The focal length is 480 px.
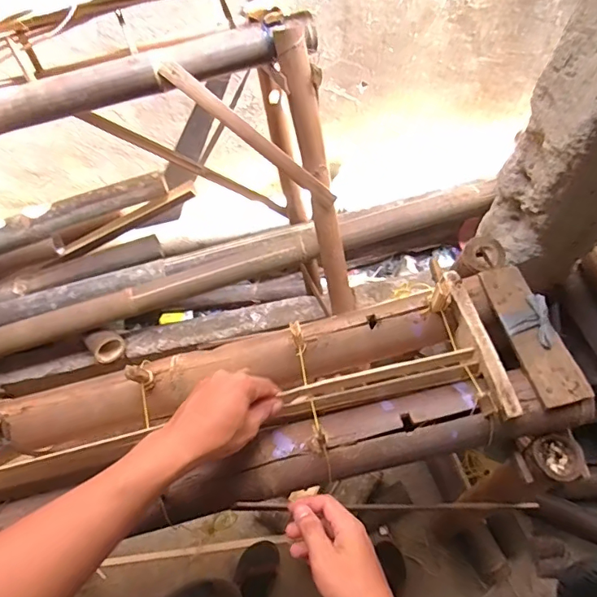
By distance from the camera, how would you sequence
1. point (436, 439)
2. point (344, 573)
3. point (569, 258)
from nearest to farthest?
point (344, 573) → point (436, 439) → point (569, 258)

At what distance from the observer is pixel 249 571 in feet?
4.164

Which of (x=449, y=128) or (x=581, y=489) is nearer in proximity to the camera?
(x=581, y=489)

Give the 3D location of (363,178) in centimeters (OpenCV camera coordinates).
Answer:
(21.6, -39.6, 156.9)

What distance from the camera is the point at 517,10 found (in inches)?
45.21

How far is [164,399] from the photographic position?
582 millimetres

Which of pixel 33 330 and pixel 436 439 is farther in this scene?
pixel 33 330

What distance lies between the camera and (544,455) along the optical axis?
56.5 cm

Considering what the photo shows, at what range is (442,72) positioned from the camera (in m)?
1.283

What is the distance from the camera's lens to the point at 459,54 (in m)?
1.241

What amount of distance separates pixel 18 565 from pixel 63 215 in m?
1.039

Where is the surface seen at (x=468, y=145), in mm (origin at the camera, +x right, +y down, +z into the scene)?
(541, -486, 1517)

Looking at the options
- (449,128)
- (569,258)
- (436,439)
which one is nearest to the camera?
(436,439)

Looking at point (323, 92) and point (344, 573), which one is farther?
point (323, 92)

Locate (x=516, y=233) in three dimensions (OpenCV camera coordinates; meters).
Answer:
(0.352, -0.106, 0.768)

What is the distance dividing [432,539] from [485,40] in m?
1.317

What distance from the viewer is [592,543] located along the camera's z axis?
1.282m

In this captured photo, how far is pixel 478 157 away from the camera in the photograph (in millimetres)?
1539

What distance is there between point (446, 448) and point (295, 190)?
2.976 ft

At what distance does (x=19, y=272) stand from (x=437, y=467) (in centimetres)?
128.4

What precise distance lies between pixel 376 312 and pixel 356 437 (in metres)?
0.158

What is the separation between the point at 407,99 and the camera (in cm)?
134.5

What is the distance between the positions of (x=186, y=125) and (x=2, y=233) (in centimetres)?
54.9
